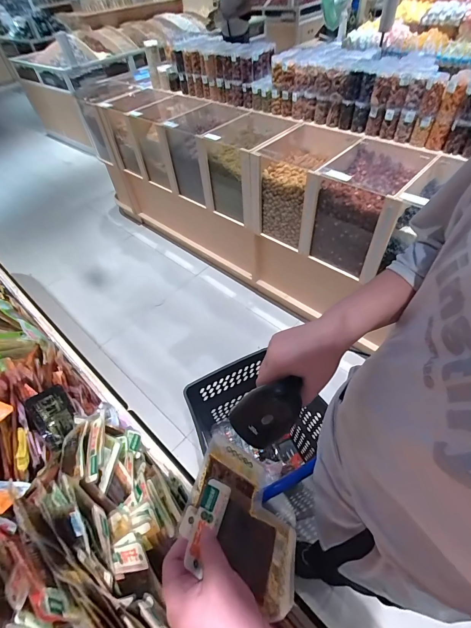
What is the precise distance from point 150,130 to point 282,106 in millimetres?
896

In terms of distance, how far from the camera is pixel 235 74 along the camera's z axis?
168.2 cm

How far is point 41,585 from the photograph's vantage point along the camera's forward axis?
367 mm

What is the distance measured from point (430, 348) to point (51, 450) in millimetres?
655

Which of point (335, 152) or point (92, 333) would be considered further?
point (92, 333)

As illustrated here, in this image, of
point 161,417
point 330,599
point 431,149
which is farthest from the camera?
point 161,417

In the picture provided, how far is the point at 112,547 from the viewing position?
408mm

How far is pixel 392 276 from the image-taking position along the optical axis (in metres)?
0.414

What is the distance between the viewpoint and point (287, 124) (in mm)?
1704

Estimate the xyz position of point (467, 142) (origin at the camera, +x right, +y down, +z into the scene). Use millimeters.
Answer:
(913, -674, 1193)

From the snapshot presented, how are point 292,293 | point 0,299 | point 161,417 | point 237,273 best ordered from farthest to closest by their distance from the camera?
point 237,273 > point 292,293 > point 161,417 > point 0,299

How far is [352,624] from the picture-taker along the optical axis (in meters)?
1.073

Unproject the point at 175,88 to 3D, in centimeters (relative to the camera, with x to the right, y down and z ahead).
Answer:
(-41.1, -153.3, 206.7)

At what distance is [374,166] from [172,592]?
162.7 centimetres

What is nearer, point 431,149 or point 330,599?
point 330,599

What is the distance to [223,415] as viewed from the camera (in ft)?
4.535

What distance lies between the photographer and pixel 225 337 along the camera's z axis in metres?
1.981

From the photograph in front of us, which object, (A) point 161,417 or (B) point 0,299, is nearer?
(B) point 0,299

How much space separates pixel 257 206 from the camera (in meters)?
1.601

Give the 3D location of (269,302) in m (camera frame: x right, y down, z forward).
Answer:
(0.234, -0.083, 2.090)

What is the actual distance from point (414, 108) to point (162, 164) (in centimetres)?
156.2

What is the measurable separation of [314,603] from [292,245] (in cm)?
149.6
